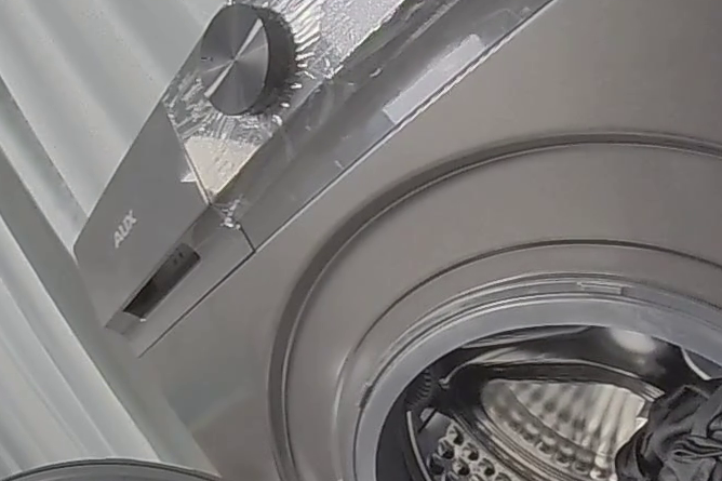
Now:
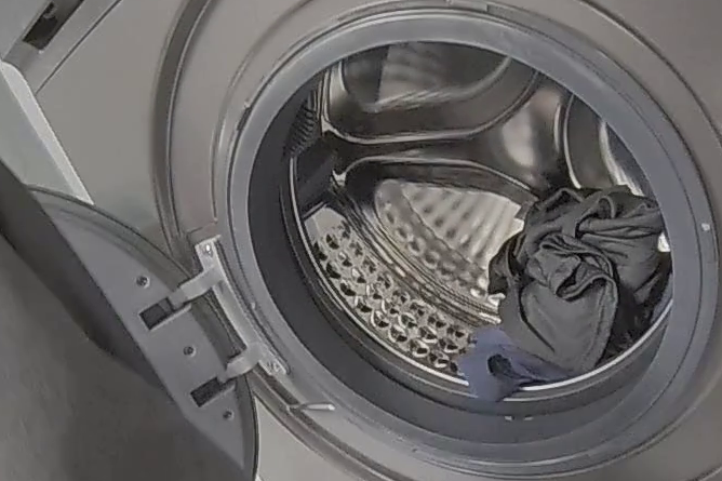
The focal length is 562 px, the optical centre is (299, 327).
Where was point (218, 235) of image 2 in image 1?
out of view
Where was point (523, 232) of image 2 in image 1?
[648, 430]
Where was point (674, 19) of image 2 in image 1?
out of view
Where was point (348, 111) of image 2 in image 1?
hidden
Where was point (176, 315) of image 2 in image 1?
out of view
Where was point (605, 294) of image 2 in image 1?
out of view
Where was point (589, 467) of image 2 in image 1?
out of view
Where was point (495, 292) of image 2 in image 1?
out of view
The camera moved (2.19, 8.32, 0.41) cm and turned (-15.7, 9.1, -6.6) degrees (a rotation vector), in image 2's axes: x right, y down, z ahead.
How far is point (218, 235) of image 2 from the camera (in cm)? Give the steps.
Match in image 1: out of view, so can't triangulate
Depth by eye ~ 44.8 cm
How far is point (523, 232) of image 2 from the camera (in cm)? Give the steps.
Match in image 1: (648, 430)
Lens distortion: too large to triangulate
Depth by eye ~ 51.3 cm
